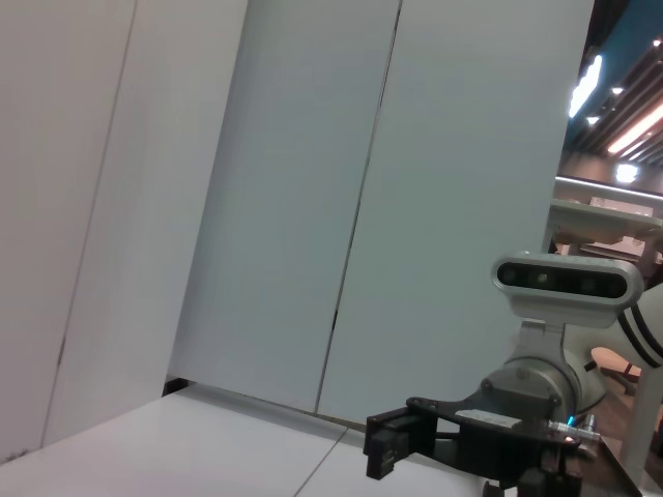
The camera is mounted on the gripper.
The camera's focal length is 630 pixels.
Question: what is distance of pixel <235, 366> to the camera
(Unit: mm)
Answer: 1195 mm

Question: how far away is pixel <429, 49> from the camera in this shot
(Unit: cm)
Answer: 109.6 cm

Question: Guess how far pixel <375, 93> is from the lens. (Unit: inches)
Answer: 44.1 in

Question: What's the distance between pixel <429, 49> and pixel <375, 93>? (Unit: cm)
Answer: 11.7 cm

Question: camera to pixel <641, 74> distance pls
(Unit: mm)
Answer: 4268 mm

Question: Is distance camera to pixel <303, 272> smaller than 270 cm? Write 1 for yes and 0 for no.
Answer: 1

